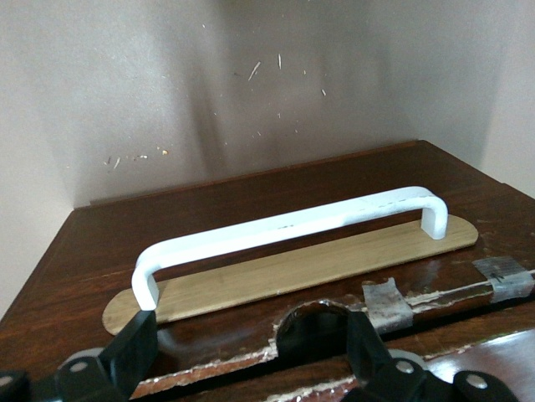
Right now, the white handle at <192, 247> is 5.1 cm from the gripper tips.
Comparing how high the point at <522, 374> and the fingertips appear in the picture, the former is lower.
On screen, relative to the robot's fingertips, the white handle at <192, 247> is higher.
